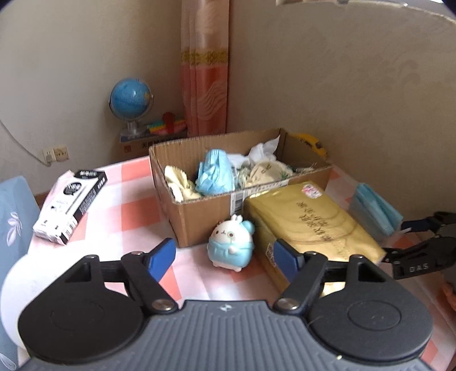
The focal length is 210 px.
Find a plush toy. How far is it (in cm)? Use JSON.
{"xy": [231, 245], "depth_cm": 18.8}
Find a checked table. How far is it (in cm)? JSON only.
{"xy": [134, 205], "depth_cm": 29.2}
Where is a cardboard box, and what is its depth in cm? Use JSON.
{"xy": [199, 211], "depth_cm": 20.6}
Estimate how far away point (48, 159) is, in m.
0.916
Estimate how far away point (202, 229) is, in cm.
22.4
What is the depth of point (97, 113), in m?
0.938
